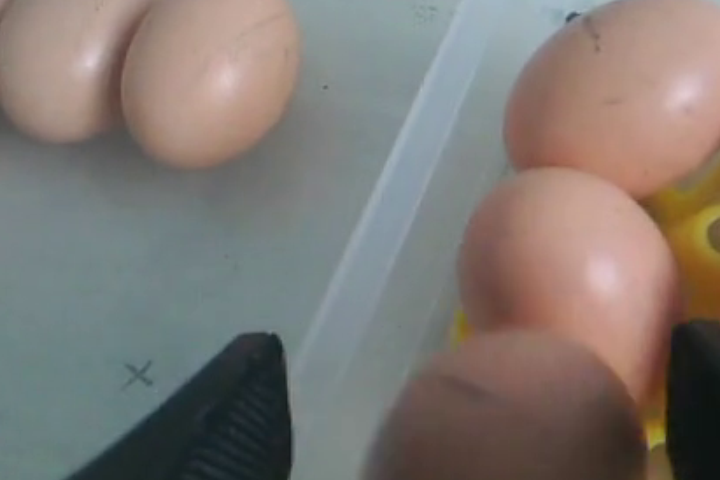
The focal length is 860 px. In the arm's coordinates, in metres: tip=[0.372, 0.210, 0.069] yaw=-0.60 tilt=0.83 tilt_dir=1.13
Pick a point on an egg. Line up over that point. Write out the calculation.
Egg: pixel (503, 466)
Where the gripper would land: (476, 393)
Error right in the image ≈ 0.005 m
Error up in the image ≈ -0.011 m
Image right, in the arm's axes = (cos(yaw), sin(yaw)) = (cos(-0.60), sin(-0.60)) = (0.825, -0.565)
Image up, in the arm's axes = (-sin(yaw), cos(yaw)) = (0.565, 0.825)
Move = error right * image right + error up * image up = 0.005 * (0.825, -0.565) + (-0.011) * (0.565, 0.825) = (-0.002, -0.012) m
New position = tip + move = (0.372, 0.210) + (-0.002, -0.012) = (0.370, 0.198) m
Distance to move = sqrt((-0.002)^2 + (-0.012)^2) = 0.012 m
Lined up to begin with (within 0.02 m)? 0.012 < 0.02, so yes
